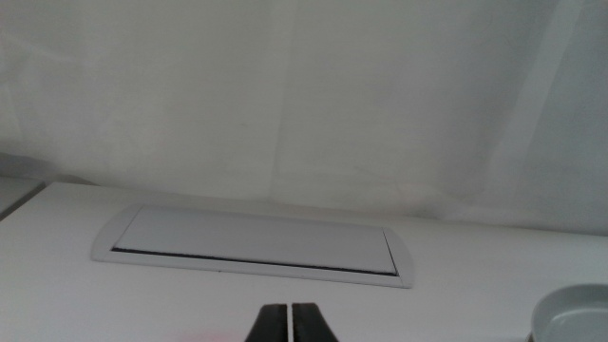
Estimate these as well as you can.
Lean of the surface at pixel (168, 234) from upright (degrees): 89
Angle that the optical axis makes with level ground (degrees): 23
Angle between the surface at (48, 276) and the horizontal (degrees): 0
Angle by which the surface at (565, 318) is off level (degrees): 12
